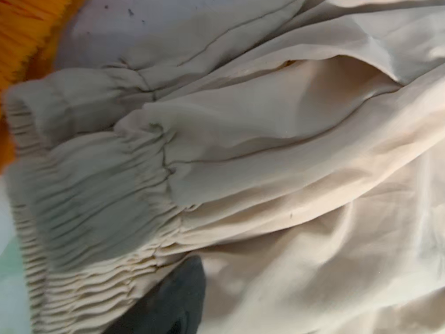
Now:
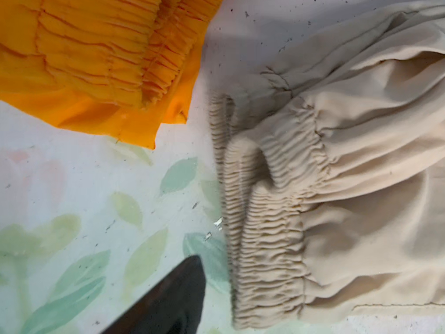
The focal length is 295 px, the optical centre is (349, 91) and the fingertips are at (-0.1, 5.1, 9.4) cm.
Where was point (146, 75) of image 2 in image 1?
out of view
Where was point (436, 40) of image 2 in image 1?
[363, 45]
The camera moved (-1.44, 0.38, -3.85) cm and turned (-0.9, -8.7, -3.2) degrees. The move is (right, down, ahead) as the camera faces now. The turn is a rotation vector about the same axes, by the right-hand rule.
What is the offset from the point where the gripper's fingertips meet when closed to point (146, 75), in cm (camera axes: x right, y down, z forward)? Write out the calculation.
Match in image 1: out of view, so can't triangulate
Depth ≈ 15.9 cm
Right of the camera = (x − centre x) × depth ÷ focal length = (146 − 349) × 15.9 ÷ 295 = -10.9 cm
Down from the camera = (y − centre y) × depth ÷ focal length = (75 − 91) × 15.9 ÷ 295 = -0.9 cm
Offset = (right, down, depth) − fingertips = (-10.9, -0.9, 15.9) − (-0.1, 5.1, 9.4) = (-10.8, -6.0, 6.5) cm
Between the fingers? no
